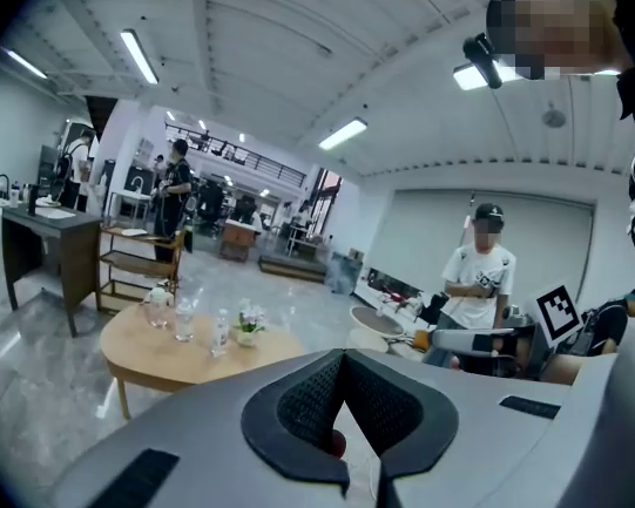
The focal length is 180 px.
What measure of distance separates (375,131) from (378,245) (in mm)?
2265

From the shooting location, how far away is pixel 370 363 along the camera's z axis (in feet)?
0.262

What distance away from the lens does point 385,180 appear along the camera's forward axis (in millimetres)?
3777

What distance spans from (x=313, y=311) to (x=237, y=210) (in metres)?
3.311

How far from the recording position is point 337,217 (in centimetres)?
512.2

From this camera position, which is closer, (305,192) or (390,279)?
(390,279)

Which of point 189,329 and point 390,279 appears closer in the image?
point 189,329

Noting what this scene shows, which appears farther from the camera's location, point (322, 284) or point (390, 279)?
point (322, 284)

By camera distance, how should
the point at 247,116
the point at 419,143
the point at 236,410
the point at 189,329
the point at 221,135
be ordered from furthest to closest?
1. the point at 221,135
2. the point at 247,116
3. the point at 419,143
4. the point at 189,329
5. the point at 236,410

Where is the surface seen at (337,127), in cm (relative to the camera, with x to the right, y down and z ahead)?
(29.3, -218.8, 268.6)

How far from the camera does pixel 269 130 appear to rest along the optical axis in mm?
3507

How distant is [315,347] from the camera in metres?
1.714

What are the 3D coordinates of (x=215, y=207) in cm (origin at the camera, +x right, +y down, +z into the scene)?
(-252.8, -116.3, 408.5)

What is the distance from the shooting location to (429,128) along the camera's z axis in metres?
1.875

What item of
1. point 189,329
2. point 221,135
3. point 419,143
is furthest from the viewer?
point 221,135

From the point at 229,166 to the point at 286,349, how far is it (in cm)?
485.4

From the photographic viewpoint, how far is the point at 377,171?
393.0 centimetres

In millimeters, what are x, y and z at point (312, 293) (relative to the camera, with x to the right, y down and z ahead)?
(-97, 763, 3335)

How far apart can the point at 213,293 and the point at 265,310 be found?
717mm

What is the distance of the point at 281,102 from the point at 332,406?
11.752 ft

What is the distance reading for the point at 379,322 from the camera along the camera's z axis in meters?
1.658

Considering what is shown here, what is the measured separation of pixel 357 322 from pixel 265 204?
4432 millimetres

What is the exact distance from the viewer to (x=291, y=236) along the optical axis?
4.966m
